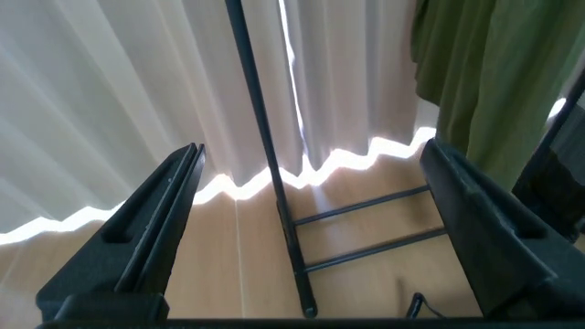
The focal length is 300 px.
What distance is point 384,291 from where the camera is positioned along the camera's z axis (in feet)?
2.45

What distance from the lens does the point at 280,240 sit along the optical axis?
0.87 m

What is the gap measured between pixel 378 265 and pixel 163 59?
2.399 ft

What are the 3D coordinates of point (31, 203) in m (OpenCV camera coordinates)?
(-0.803, 0.124, 0.912)

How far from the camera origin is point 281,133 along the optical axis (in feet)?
2.85

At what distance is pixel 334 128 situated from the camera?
91.1cm

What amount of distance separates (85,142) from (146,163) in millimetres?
160

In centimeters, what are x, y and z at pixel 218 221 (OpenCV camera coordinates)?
(-23.2, 18.5, 94.8)

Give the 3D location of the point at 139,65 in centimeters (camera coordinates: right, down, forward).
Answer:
(-33.7, -21.9, 66.0)

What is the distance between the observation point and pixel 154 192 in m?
0.13

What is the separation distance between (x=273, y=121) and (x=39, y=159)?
0.65 metres

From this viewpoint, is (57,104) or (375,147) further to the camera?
(375,147)

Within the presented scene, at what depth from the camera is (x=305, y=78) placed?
2.495 feet

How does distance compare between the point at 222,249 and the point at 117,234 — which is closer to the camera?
the point at 117,234

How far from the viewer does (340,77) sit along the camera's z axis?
78.5cm

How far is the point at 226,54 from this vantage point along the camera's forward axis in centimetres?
68.6

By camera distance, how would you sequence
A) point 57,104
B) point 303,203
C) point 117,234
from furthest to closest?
point 303,203 > point 57,104 > point 117,234

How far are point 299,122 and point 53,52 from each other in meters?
0.59

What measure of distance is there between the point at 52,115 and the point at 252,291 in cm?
66.3

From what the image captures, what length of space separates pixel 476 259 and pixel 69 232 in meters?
1.22

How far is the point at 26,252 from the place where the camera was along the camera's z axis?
96.4 cm

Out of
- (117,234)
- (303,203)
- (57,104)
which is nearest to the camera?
(117,234)
